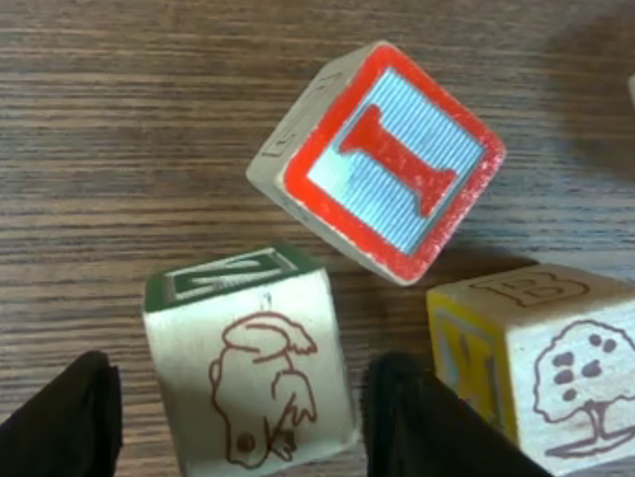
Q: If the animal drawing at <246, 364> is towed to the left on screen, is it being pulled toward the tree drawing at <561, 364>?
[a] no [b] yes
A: a
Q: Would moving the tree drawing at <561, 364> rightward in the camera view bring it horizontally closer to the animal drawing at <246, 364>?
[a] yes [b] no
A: b
